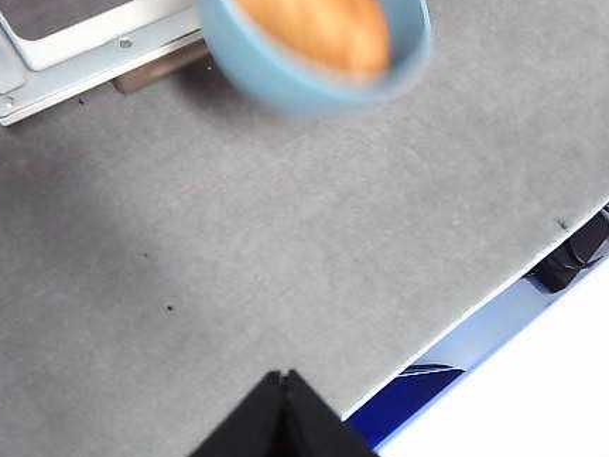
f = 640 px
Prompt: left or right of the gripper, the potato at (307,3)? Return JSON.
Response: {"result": "right"}

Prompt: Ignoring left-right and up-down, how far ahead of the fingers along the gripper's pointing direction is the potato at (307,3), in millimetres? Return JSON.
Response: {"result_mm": 237}

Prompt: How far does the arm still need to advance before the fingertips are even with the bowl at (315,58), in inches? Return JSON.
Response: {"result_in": 8.9}

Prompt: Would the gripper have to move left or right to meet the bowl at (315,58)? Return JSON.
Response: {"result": "right"}

